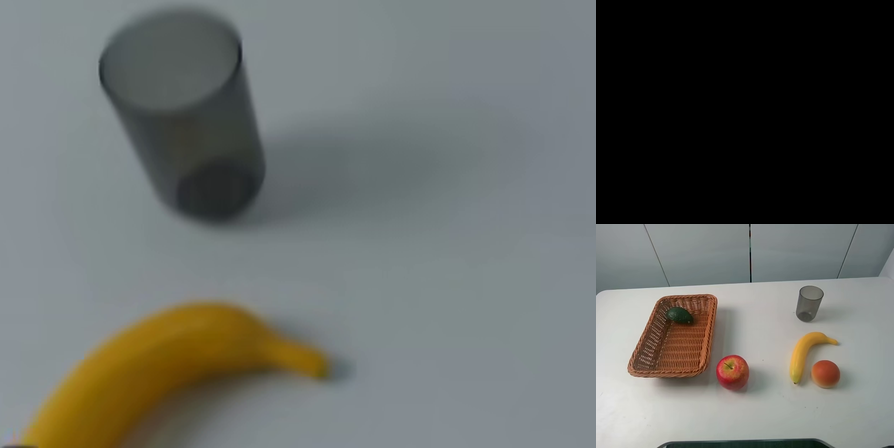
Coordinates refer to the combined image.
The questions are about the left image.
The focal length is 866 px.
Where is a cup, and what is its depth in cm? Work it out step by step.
Position in the image: (183, 113)
Endpoints: (132, 144), (248, 87)
Apparent size = √((248 - 132)² + (144 - 87)²) = 129 px
Physical size ≈ 6.2 cm
Distance from the camera = focal length × physical size / apparent size = 866 × 6.2 / 129 = 41.6 cm
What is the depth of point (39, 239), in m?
0.488
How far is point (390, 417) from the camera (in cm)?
41.9
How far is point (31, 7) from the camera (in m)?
0.593
